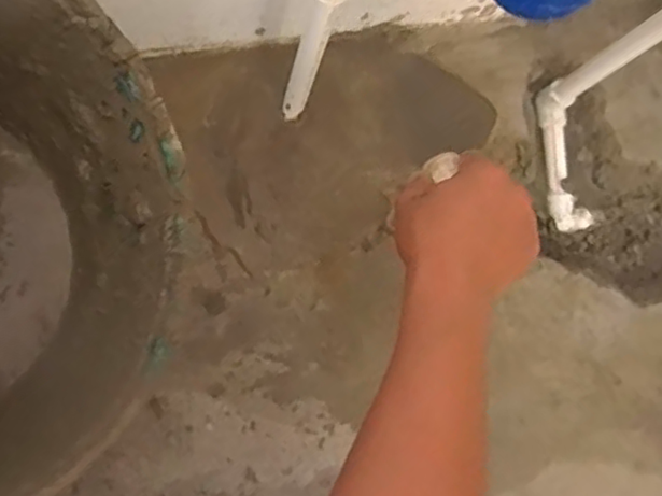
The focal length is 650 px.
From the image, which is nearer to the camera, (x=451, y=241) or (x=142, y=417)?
(x=451, y=241)

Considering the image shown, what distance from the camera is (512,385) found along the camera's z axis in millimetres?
637

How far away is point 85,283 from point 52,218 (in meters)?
0.058

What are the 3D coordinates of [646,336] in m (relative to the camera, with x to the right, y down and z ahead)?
(0.288, 0.081, 0.666)

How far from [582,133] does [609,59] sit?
11.2 cm

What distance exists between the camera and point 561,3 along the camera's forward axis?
436mm

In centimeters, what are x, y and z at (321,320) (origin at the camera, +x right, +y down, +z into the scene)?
(-1.2, 6.7, 61.0)

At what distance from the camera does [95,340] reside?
1.264 feet

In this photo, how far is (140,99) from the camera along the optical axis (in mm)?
375

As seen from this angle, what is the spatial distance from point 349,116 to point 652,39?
10.11 inches

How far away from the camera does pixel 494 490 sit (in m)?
0.614

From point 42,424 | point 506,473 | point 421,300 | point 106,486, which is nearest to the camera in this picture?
point 42,424

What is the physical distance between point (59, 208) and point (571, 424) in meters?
0.487

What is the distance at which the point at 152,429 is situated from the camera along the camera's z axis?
564 millimetres

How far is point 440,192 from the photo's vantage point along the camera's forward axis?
0.452 m

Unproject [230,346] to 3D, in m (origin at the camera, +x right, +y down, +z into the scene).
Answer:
(-0.093, 0.090, 0.586)

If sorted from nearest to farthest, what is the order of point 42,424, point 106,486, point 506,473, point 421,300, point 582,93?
point 42,424 < point 421,300 < point 106,486 < point 506,473 < point 582,93

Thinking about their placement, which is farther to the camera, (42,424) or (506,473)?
(506,473)

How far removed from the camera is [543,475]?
0.621 m

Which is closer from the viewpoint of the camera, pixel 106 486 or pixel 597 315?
pixel 106 486

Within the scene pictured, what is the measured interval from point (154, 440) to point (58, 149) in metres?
0.280

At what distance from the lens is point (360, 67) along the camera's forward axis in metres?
0.660

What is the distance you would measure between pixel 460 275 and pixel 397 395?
0.082 meters
